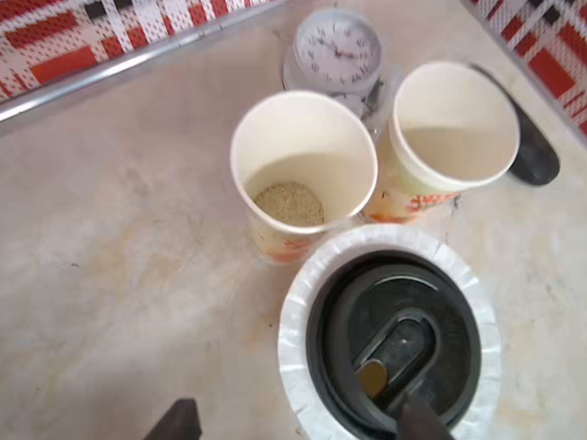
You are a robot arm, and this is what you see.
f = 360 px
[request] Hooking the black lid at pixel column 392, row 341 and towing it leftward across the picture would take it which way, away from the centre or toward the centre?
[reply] toward the centre
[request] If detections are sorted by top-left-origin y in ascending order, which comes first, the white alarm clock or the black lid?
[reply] the white alarm clock
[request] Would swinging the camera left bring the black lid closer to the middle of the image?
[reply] no
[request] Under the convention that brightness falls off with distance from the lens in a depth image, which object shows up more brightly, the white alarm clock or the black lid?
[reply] the black lid
